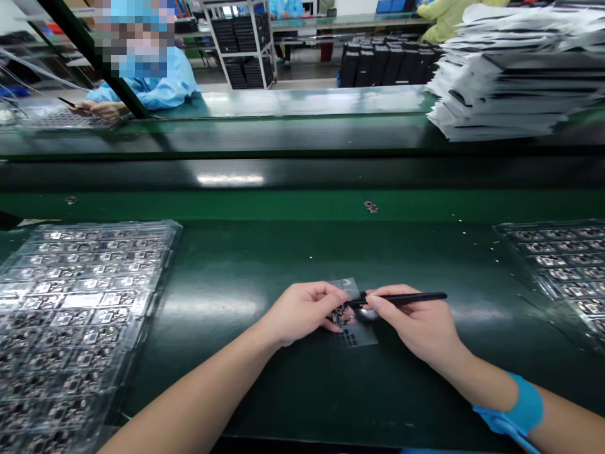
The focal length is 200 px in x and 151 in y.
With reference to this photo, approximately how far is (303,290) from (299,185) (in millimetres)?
350

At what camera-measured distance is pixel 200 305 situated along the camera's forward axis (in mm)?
317

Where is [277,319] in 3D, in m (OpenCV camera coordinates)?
(-0.029, 0.143, 0.231)

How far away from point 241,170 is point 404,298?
550 millimetres

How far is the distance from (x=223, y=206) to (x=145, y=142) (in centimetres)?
82.2

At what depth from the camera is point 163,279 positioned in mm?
352

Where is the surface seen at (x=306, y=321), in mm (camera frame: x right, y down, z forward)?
(4, 146, 232)

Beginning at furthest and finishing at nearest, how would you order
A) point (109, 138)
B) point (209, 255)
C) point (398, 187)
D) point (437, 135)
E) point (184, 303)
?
point (109, 138), point (437, 135), point (398, 187), point (209, 255), point (184, 303)

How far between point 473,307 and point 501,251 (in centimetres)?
15.6

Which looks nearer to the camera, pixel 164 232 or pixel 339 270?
pixel 339 270

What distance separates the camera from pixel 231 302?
0.32 meters

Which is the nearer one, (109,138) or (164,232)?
(164,232)

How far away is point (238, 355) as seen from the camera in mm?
214

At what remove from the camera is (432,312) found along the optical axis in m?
0.23

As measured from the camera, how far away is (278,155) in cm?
74.1

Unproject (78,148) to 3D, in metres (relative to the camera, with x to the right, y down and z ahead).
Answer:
(-1.038, -0.484, 0.902)

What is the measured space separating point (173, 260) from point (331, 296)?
1.011ft

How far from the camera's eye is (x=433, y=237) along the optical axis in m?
0.39

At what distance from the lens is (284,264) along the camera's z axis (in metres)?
0.36

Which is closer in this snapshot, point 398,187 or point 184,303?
point 184,303

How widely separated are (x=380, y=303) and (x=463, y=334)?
6.64 inches

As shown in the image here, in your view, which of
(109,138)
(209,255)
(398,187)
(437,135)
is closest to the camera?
(209,255)

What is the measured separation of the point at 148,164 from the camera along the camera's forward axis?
0.62 meters
